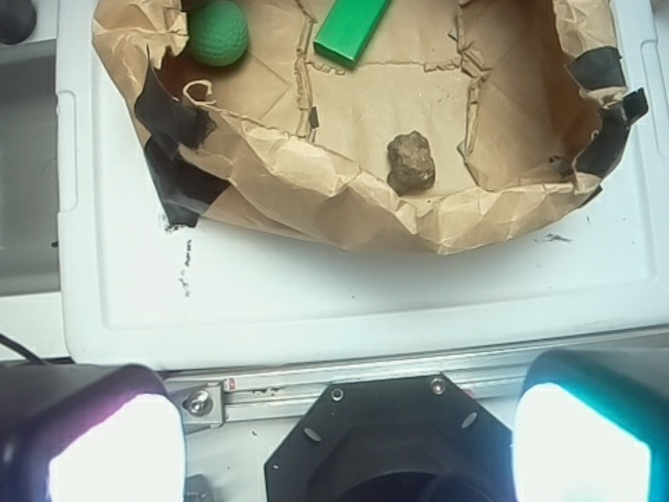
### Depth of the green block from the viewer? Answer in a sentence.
It's 0.288 metres away.

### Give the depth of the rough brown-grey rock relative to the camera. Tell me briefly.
Roughly 0.270 metres.

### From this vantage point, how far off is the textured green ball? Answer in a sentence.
I'd estimate 0.271 metres.

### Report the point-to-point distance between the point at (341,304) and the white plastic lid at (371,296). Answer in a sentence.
It's about 0.020 metres.

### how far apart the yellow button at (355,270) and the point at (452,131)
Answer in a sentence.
I can't tell, because I don't see any yellow button.

